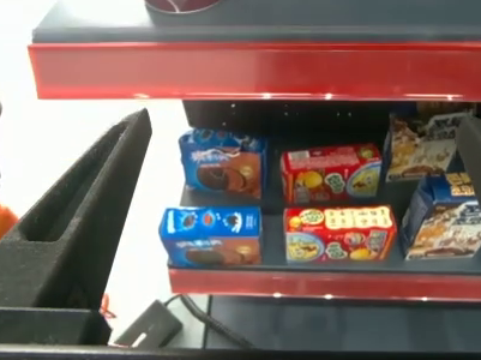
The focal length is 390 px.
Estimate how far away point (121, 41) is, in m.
0.288
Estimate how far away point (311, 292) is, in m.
0.595
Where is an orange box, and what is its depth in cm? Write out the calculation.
Position in the image: (337, 233)
Opposite edges: (286, 235), (396, 232)
Apparent size = sqrt((396 - 286)^2 + (235 - 232)^2) = 110 px
Actual size: about 15.3 cm
Depth = focal length * actual size / apparent size = 390 * 15.3 / 110 = 54.2 cm
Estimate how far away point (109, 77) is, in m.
0.294
